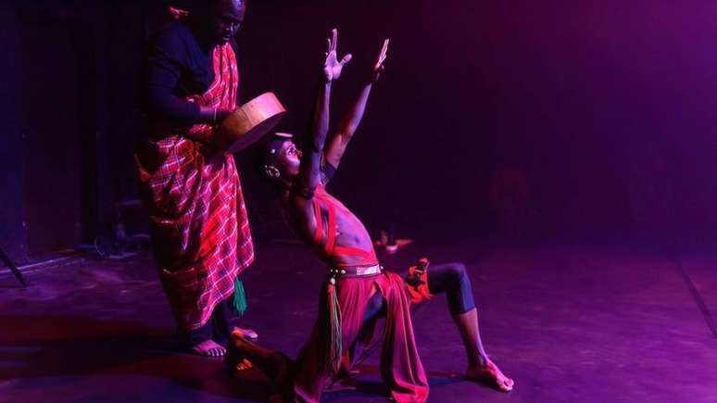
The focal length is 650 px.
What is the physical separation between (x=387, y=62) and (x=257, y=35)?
1899 mm

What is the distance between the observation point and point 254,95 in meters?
9.16

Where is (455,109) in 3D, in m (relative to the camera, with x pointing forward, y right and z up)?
(9.88, 1.47, 1.39)

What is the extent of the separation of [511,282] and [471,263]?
2.90 ft

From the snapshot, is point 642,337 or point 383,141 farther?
point 383,141

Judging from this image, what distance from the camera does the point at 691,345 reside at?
3264mm

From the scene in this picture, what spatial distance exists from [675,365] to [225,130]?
2282 mm

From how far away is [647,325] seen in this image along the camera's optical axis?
367 centimetres

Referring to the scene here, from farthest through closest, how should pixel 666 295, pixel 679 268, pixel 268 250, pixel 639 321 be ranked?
pixel 268 250 > pixel 679 268 > pixel 666 295 > pixel 639 321

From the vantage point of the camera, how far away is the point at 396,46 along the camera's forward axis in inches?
370

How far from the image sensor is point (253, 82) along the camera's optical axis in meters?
9.19

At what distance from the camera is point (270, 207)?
8945 mm

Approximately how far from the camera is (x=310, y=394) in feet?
7.99

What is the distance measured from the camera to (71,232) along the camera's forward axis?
6.75 meters

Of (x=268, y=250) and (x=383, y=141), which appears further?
(x=383, y=141)

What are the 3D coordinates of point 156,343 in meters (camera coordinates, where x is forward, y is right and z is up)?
(3.42, -1.06, -0.74)

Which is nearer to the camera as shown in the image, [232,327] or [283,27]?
[232,327]

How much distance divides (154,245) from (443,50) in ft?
23.5

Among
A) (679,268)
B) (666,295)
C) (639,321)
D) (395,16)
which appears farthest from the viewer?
(395,16)

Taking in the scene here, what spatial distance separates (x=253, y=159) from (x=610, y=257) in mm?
4566

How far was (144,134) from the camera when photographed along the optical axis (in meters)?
3.05

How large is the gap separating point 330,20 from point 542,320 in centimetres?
635

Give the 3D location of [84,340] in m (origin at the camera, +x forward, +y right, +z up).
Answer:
(3.46, -1.45, -0.74)
